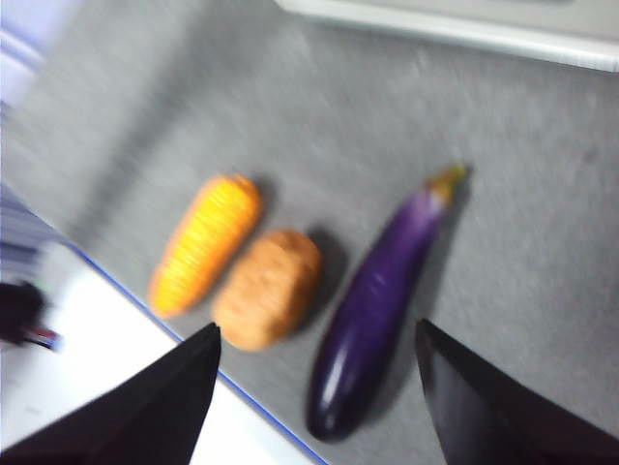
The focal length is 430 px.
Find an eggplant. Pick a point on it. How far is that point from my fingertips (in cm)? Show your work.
Where the fingertips would meet: pixel (320, 336), depth ≈ 12.3 cm
Eggplant: pixel (377, 301), depth ≈ 27.6 cm
Forward = object depth − fingertip depth = 27.6 − 12.3 = 15.3 cm
Right of the fingertips ≈ 3.7 cm
Down from the fingertips ≈ 1.5 cm
Total distance = √(forward² + right² + down²) = √(15.3² + 3.7² + 1.5²) = 15.8 cm
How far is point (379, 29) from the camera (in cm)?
36.9
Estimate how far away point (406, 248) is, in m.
0.281
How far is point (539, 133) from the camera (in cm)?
28.7
